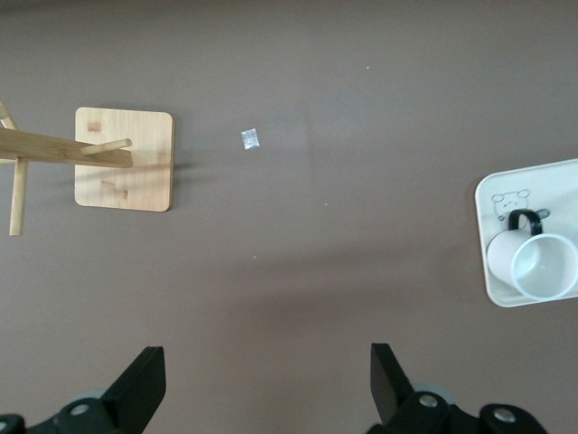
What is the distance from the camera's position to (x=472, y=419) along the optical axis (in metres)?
0.102

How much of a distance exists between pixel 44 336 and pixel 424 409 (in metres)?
0.717

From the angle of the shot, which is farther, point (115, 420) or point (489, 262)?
point (489, 262)

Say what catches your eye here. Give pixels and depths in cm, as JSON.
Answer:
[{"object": "small scrap", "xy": [249, 139], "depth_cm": 56.5}, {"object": "cup", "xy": [537, 262], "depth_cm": 56.3}]

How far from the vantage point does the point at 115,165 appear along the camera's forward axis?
0.527 m

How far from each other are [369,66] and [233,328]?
482mm

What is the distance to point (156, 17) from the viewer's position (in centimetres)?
55.2

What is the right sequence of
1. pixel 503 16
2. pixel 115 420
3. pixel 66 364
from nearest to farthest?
pixel 115 420, pixel 503 16, pixel 66 364

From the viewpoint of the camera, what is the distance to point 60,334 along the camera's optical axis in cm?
61.2

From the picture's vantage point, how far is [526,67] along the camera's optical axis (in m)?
0.534

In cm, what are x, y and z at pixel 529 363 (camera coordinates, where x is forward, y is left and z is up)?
(57.9, -39.7, -23.7)

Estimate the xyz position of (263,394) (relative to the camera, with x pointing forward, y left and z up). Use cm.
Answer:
(60.5, 5.0, -30.2)

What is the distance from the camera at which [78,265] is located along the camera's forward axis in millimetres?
599

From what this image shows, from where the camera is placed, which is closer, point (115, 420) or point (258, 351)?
point (115, 420)

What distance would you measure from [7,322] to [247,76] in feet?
1.963

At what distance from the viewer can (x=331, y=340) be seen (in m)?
0.590

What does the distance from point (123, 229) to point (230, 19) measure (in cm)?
38.3

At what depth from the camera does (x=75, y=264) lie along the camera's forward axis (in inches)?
23.60
